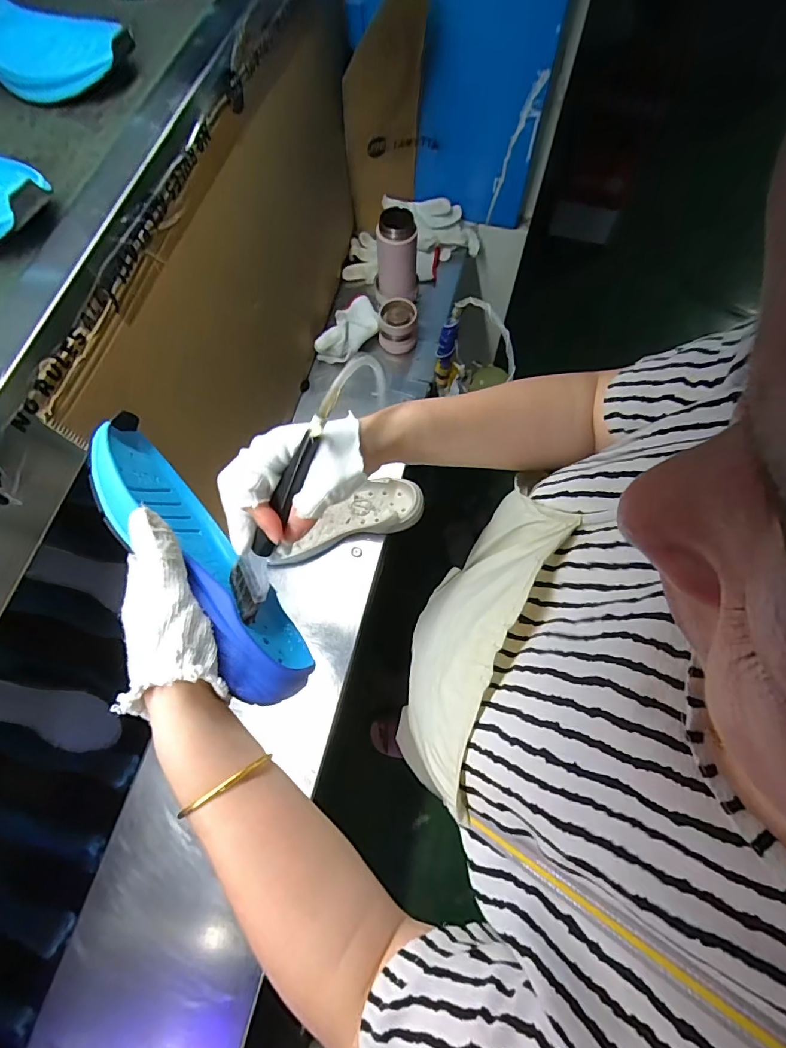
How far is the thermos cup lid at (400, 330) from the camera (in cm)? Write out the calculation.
Opposite edges: (397, 298), (397, 355)
Physical span across the view ≈ 10.2 cm
Span in the image = 355 - 298 = 57 px
Focal length ≈ 450 px
Depth = focal length * physical span / span in the image = 450 * 10.2 / 57 = 80.5 cm
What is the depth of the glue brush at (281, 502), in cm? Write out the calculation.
Opposite edges: (315, 416), (244, 622)
Physical span across the view ≈ 15.5 cm
Span in the image = sqrt((315 - 244)^2 + (622 - 416)^2) = 218 px
Depth = focal length * physical span / span in the image = 450 * 15.5 / 218 = 32.0 cm
